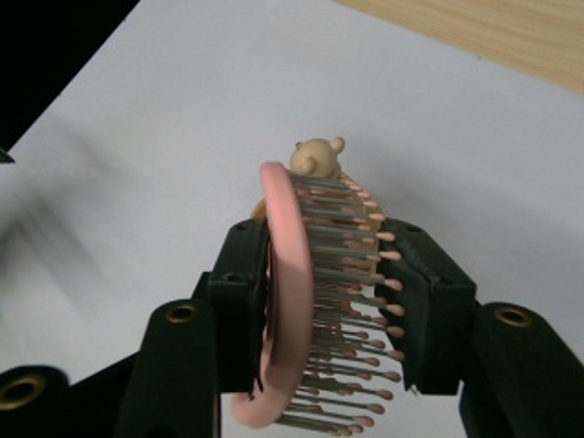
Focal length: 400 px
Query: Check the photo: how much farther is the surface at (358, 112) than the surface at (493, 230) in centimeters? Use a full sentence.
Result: The surface at (358, 112) is farther from the camera than the surface at (493, 230) by 6.5 centimetres.
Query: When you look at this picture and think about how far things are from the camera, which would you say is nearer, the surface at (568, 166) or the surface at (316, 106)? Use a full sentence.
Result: The nearer to the camera, of the surface at (568, 166) and the surface at (316, 106), is the surface at (568, 166).
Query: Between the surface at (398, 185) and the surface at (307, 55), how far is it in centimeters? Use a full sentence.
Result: The surface at (307, 55) and the surface at (398, 185) sit about 16.3 centimetres from each other.
